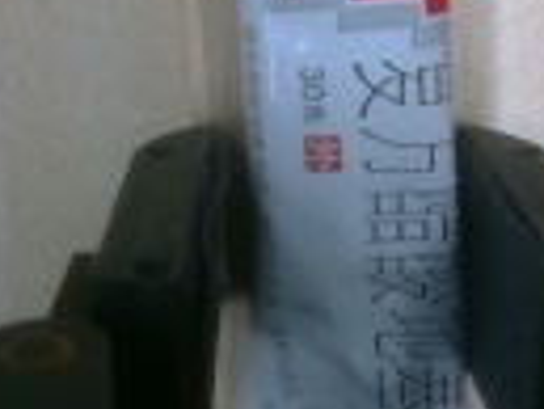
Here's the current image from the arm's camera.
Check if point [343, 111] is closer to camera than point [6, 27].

Yes

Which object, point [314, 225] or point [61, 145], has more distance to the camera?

Point [61, 145]

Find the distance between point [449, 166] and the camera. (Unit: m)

0.082 m

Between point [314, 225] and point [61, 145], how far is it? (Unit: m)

0.040 m

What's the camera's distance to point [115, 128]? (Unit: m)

0.109 m

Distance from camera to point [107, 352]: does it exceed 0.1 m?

No

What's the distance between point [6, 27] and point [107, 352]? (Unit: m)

0.054 m

